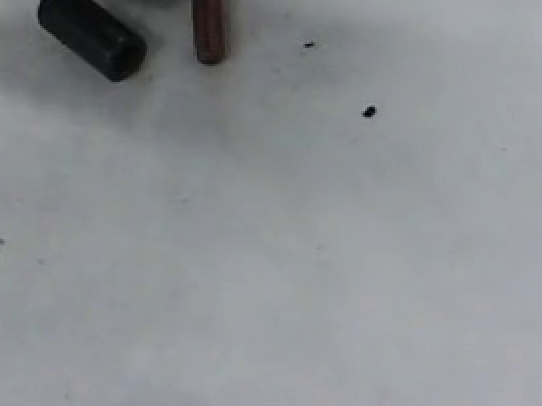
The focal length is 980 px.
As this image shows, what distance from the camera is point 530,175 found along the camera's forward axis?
1.015ft

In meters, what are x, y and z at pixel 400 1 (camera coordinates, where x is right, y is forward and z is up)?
(0.044, 0.337, 0.069)

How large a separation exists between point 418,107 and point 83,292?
4.97 inches

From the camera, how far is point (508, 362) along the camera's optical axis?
293 mm

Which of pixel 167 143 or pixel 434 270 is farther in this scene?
pixel 167 143

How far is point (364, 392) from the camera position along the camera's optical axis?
0.300 m

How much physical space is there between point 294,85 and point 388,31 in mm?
37

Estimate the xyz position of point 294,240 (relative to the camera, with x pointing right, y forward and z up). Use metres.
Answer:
(0.008, 0.319, -0.012)

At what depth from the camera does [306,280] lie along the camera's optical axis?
315mm

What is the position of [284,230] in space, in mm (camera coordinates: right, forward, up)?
(4, 321, -9)

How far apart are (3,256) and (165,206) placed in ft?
0.187

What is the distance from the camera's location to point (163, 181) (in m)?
0.335

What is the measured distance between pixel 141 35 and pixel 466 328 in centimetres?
15.3

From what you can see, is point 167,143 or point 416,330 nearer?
point 416,330

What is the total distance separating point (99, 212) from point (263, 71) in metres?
0.073

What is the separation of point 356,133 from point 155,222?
2.87 inches

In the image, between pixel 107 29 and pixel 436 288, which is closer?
pixel 436 288

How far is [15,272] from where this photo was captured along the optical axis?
337 mm

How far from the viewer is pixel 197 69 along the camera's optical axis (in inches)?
13.58

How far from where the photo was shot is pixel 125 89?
348 mm

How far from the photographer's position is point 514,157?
0.312 meters
